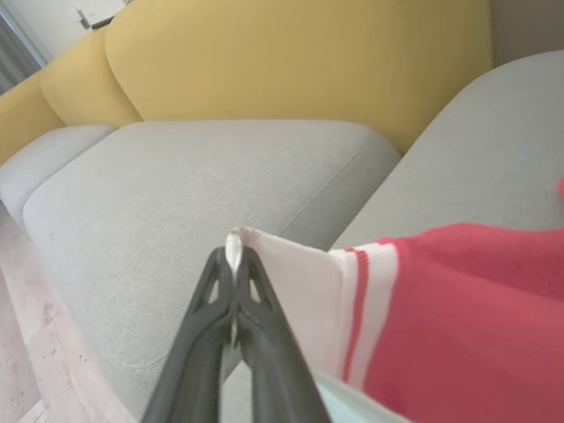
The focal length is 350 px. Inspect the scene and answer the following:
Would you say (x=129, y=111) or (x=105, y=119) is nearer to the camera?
(x=129, y=111)

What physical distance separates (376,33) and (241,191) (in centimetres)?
32.1

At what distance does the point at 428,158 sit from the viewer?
0.43 metres

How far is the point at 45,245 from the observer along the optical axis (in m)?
0.75

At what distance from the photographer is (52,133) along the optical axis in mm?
1804

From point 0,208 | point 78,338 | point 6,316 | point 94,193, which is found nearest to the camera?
point 94,193

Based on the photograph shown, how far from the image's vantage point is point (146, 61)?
3.407 feet

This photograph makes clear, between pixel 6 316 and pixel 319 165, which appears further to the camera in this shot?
pixel 6 316

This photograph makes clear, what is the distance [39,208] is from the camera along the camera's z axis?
0.93 m

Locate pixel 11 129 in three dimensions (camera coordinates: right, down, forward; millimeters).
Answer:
(-1680, -521, 1965)

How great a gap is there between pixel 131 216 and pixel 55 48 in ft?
7.59

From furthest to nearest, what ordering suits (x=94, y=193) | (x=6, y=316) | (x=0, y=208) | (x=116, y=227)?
(x=0, y=208) → (x=6, y=316) → (x=94, y=193) → (x=116, y=227)

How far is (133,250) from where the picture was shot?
52.3 cm

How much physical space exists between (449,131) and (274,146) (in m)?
0.26

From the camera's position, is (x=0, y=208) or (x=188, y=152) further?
(x=0, y=208)

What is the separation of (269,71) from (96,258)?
0.51 meters

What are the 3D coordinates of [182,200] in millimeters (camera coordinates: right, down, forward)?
(-168, -19, 575)

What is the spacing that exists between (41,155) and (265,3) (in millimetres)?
1366

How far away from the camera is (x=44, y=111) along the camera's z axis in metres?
2.04

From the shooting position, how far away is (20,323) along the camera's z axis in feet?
3.75

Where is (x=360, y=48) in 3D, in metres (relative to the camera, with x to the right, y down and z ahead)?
(0.125, -0.265, 0.599)

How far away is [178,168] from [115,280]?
274 millimetres

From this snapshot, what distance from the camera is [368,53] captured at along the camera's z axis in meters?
0.60
